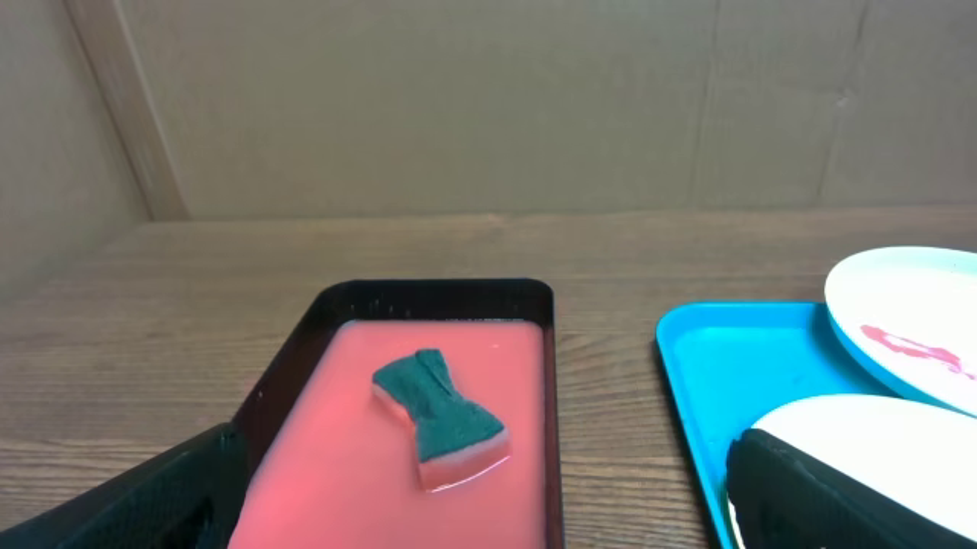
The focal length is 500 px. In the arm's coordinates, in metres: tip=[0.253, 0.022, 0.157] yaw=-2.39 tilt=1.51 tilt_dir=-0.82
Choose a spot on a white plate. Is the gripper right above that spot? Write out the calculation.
White plate: at (901, 290)
Going straight down, the gripper lands: below the picture
Error right in the picture ≈ 0.323 m
Error up in the picture ≈ 0.268 m
Picture right, in the arm's axes = (cos(yaw), sin(yaw)) = (cos(-2.39), sin(-2.39)) = (-0.731, -0.683)
Picture up, in the arm's axes = (-sin(yaw), cos(yaw)) = (0.683, -0.731)
Move = error right · picture right + error up · picture up = 0.323 · (-0.731, -0.683) + 0.268 · (0.683, -0.731) = (-0.053, -0.417) m
Goal = tip + move = (0.253, 0.022) + (-0.053, -0.417) = (0.200, -0.395) m
Length of the move = √((-0.053)² + (-0.417)²) = 0.420 m
Lined up (within 0.02 m)? 0.420 ≥ 0.02, so no
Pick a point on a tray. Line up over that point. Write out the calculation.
Tray: at (754, 356)
Going straight down, the gripper lands: below the picture
Error right in the picture ≈ 0.184 m
Error up in the picture ≈ 0.213 m
Picture right, in the arm's axes = (cos(yaw), sin(yaw)) = (cos(-2.39), sin(-2.39)) = (-0.731, -0.683)
Picture up, in the arm's axes = (-sin(yaw), cos(yaw)) = (0.683, -0.731)
Move = error right · picture right + error up · picture up = 0.184 · (-0.731, -0.683) + 0.213 · (0.683, -0.731) = (0.011, -0.281) m
Goal = tip + move = (0.253, 0.022) + (0.011, -0.281) = (0.264, -0.259) m
Length of the move = √(0.011² + (-0.281)²) = 0.281 m
Lined up already (within 0.02 m)? 0.281 ≥ 0.02, so no
